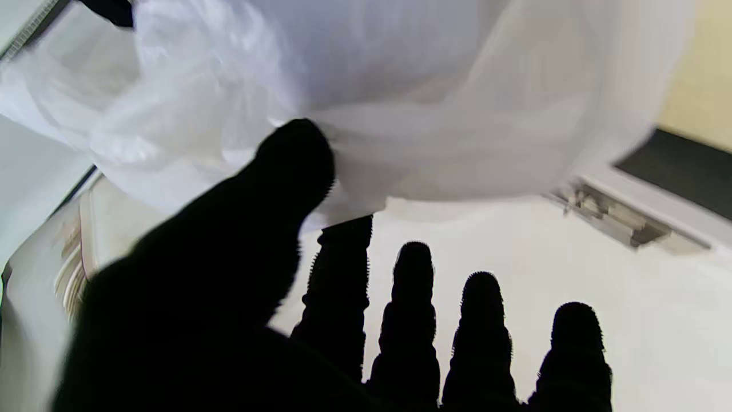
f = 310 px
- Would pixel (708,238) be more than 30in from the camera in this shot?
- No
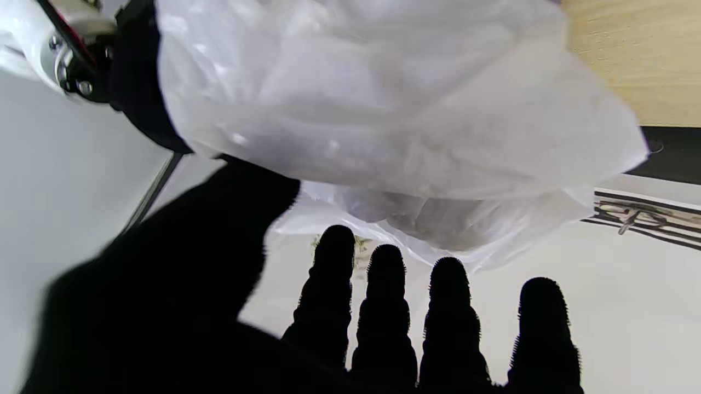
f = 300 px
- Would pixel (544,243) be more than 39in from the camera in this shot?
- No
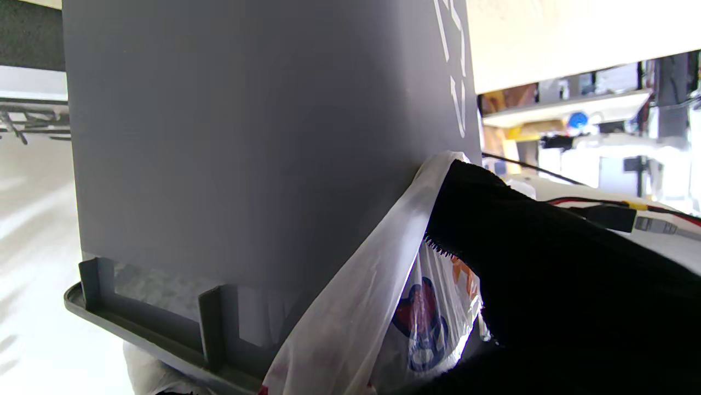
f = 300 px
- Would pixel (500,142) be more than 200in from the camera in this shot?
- No
